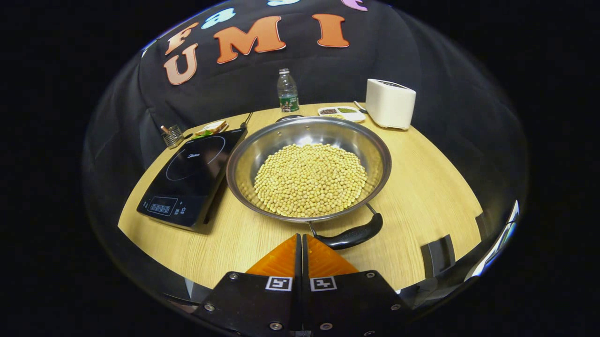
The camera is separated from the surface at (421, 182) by 22.4 centimeters.
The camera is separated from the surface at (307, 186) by 23.6 centimeters.
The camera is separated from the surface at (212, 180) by 22.4 centimeters.
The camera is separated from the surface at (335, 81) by 61.8 centimeters.
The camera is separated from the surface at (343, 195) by 21.3 centimeters.
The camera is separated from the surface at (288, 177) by 25.5 centimeters.
